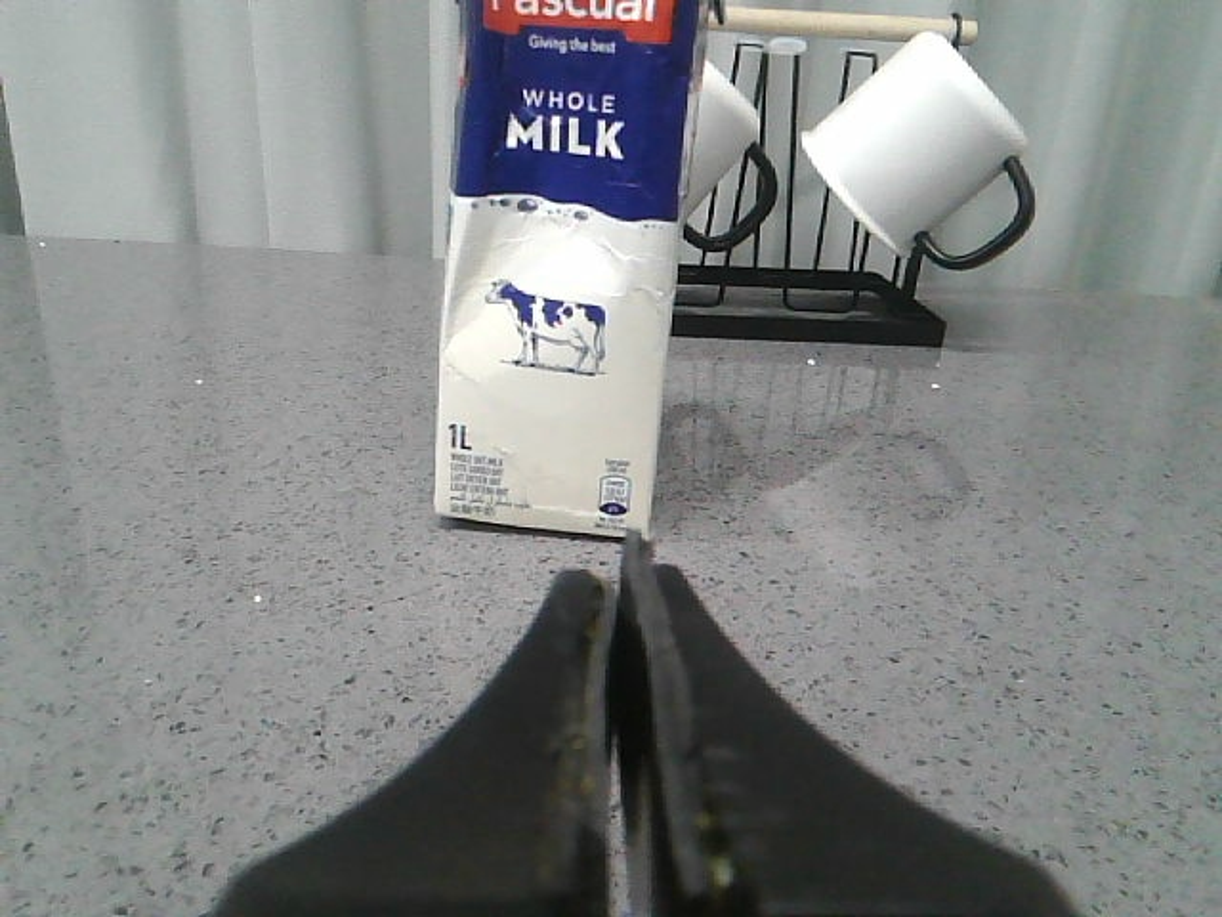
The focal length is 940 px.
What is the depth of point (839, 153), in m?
0.505
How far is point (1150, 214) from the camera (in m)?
0.716
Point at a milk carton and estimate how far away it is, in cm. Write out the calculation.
Pixel: (575, 106)
Edge pixels: (450, 255), (675, 269)
Apparent span = sqrt((675 - 450)^2 + (269 - 255)^2) = 225 px
True span: about 6.9 cm
Distance = focal length * true span / apparent span = 940 * 6.9 / 225 = 28.8 cm
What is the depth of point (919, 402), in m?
0.477
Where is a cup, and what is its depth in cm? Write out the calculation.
Pixel: (913, 144)
Edge pixels: (862, 84), (1006, 248)
Apparent span = sqrt((1006 - 862)^2 + (248 - 84)^2) = 218 px
True span: about 11.7 cm
Distance = focal length * true span / apparent span = 940 * 11.7 / 218 = 50.4 cm
